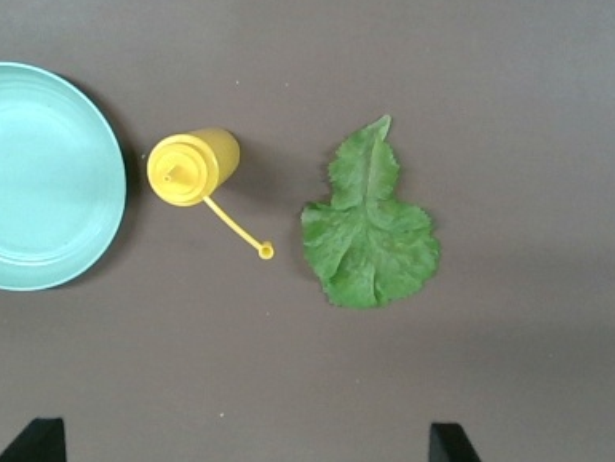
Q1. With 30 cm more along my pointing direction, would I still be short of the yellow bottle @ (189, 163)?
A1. no

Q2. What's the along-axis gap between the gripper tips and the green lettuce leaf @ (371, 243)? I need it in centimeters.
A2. around 38.4 cm

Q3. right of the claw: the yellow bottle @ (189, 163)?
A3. no

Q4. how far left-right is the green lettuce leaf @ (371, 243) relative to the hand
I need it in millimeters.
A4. right by 82 mm

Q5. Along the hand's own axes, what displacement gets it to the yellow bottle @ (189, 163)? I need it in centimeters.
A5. left by 5.4 cm, up by 6.2 cm and forward by 24.1 cm

